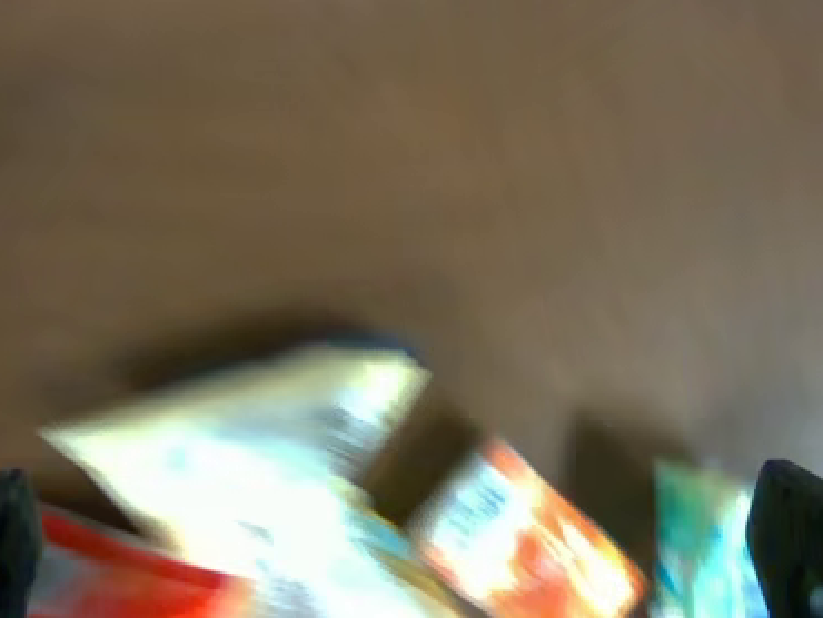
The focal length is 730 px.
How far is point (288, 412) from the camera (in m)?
0.241
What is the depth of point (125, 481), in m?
0.243
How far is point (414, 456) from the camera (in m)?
0.283
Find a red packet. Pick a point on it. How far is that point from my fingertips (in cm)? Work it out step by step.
Where the fingertips would meet: at (394, 506), depth ≈ 9.5 cm
Red packet: at (514, 547), depth ≈ 25.2 cm
Ahead = object depth − fingertip depth = 25.2 − 9.5 = 15.7 cm
Right of the fingertips ≈ 4.0 cm
Down from the fingertips ≈ 7.0 cm
Total distance = √(ahead² + right² + down²) = √(15.7² + 4.0² + 7.0²) = 17.6 cm
